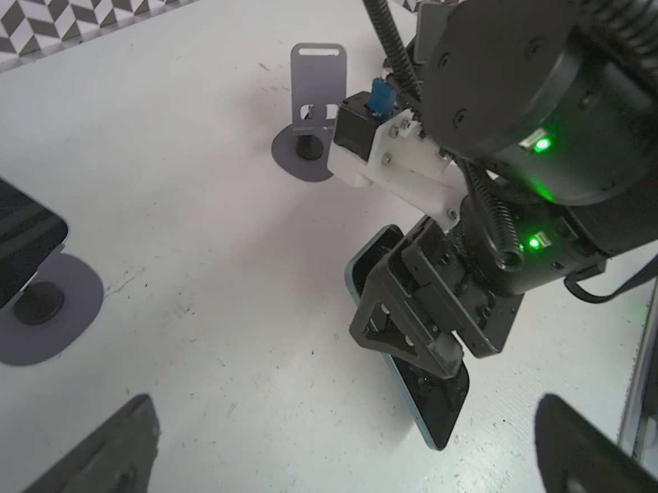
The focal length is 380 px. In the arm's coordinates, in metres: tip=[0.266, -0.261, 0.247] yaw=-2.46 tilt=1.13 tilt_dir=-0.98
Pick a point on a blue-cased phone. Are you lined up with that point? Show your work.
Blue-cased phone: at (437, 405)
Going straight down, the gripper lands at: (279, 478)
Offset right in the image: about 0.106 m
Offset up in the image: about 0.039 m
Image right, in the arm's axes = (cos(yaw), sin(yaw)) = (cos(-2.46), sin(-2.46)) = (-0.777, -0.630)
Image up, in the arm's axes = (-sin(yaw), cos(yaw)) = (0.630, -0.777)
Move = offset right * image right + offset up * image up = 0.106 * (-0.777, -0.630) + 0.039 * (0.630, -0.777) = (-0.058, -0.097) m
New position = tip + move = (0.266, -0.261) + (-0.058, -0.097) = (0.208, -0.358) m
Distance to move = sqrt((-0.058)^2 + (-0.097)^2) = 0.113 m
Lined up (within 0.02 m)? 0.113 >= 0.02, so no
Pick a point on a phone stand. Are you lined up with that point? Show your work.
Phone stand: at (319, 84)
Going straight down, the gripper lands at: (279, 478)
Offset right in the image: about 0.010 m
Offset up in the image: about 0.301 m
Image right, in the arm's axes = (cos(yaw), sin(yaw)) = (cos(-2.46), sin(-2.46)) = (-0.777, -0.630)
Image up, in the arm's axes = (-sin(yaw), cos(yaw)) = (0.630, -0.777)
Move = offset right * image right + offset up * image up = 0.010 * (-0.777, -0.630) + 0.301 * (0.630, -0.777) = (0.182, -0.240) m
New position = tip + move = (0.266, -0.261) + (0.182, -0.240) = (0.448, -0.501) m
Distance to move = sqrt(0.182^2 + (-0.240)^2) = 0.301 m
Lined up (within 0.02 m)? 0.301 >= 0.02, so no
